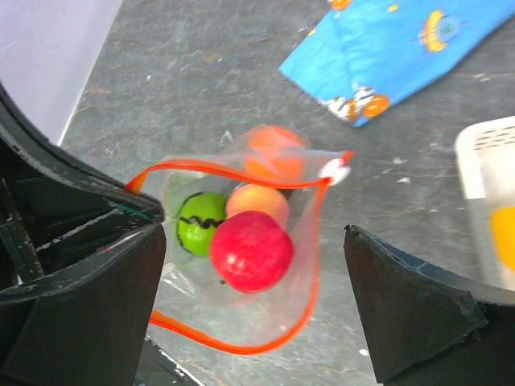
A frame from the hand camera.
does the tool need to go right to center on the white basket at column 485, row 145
yep
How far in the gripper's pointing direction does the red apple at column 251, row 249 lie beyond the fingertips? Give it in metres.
0.054 metres
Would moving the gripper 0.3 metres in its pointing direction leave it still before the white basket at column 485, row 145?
nope
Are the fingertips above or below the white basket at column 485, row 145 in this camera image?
below
